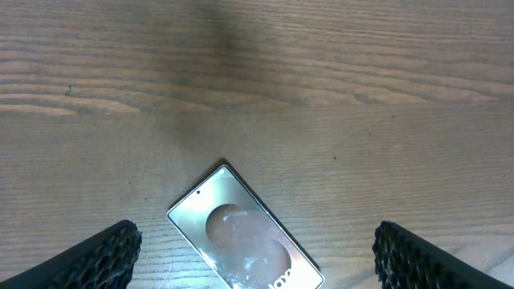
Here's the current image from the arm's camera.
Right now, the phone at column 222, row 217 is 17.3cm from the gripper tips.
